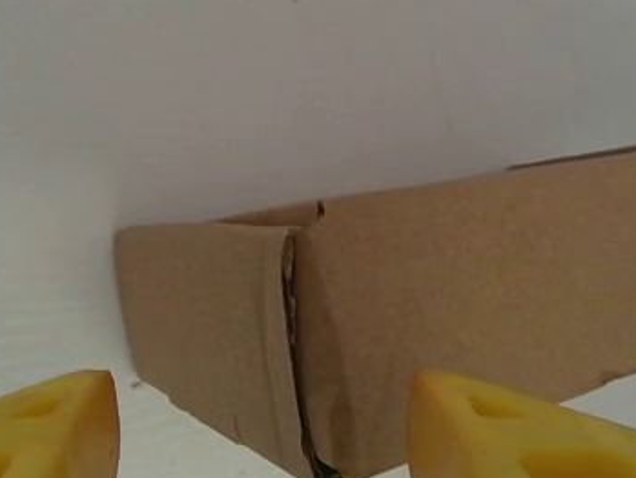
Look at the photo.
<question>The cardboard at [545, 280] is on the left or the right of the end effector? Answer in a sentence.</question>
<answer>Horizontally, the cardboard at [545, 280] is offset from the gripper to the right.</answer>
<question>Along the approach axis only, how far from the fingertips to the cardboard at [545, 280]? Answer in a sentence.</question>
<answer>The approach depth from the fingertips to the cardboard at [545, 280] is about 0.05 meters.</answer>
